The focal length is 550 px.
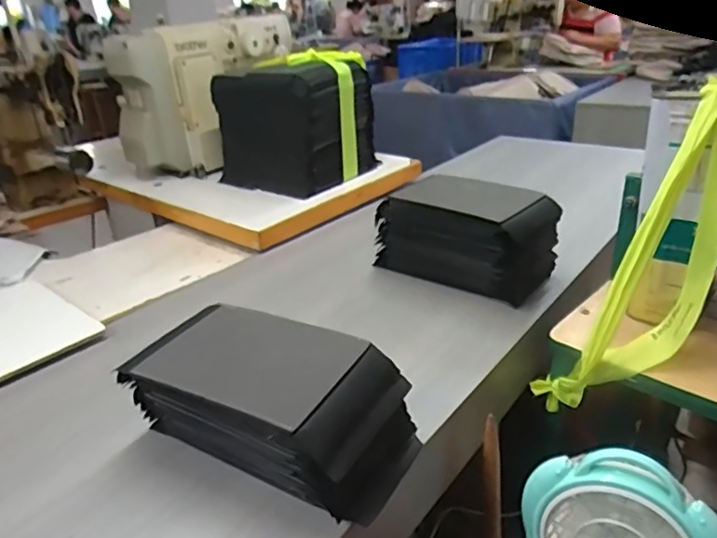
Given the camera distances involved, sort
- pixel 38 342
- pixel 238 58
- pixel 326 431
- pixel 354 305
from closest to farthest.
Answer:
pixel 326 431
pixel 38 342
pixel 354 305
pixel 238 58

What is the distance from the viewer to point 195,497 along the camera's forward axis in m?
0.588

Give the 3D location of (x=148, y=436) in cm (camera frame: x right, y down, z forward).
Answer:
(-26.0, 20.7, 67.8)

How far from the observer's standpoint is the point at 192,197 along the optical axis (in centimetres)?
144.0

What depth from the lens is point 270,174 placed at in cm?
136.2

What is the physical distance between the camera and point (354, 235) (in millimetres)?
1191

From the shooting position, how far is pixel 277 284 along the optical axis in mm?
1040

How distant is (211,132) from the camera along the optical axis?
1.438 meters

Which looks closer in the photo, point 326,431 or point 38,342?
point 326,431

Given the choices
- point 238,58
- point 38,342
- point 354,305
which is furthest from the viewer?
point 238,58

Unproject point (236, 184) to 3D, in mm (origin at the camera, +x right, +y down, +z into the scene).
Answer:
(-314, -218, 1416)

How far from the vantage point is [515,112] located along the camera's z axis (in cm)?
256.0

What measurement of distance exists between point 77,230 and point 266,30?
798mm

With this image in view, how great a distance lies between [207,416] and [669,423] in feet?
4.611

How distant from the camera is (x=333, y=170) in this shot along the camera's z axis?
1.343m

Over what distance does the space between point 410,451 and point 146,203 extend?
3.767ft

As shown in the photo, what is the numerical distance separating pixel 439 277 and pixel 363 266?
0.542ft

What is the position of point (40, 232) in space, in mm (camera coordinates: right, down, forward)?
(-871, -101, 1501)

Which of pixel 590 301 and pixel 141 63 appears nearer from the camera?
pixel 590 301

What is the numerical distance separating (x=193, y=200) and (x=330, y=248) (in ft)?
1.595

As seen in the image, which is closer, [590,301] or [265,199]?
[590,301]

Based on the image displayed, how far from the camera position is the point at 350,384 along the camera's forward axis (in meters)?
0.565

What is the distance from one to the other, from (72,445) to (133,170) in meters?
1.001
